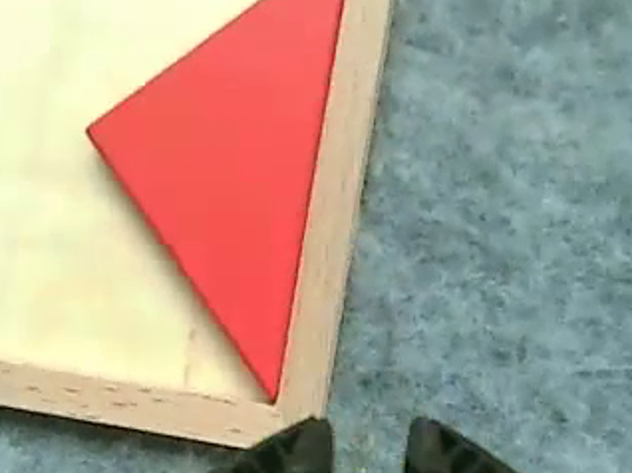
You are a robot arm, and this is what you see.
From the viewpoint of this photo, the tray @ (360, 136) is 0.185 m away.
The spot at pixel (472, 44) is at a depth of 0.192 m.
The distance from the camera to the spot at pixel (158, 44) comes out to 0.200 m.
The estimated depth of the spot at pixel (599, 261) from the camera is 0.184 m.
The spot at pixel (277, 98) and the tray @ (360, 136) sit about 0.019 m from each other.
In the real scene, the spot at pixel (390, 472) and the spot at pixel (599, 261) are separated by 0.063 m, point to point.
The distance from the camera to the spot at pixel (50, 74) comes out to 0.203 m.
In this image, the depth of the spot at pixel (390, 472) is roughly 0.187 m.
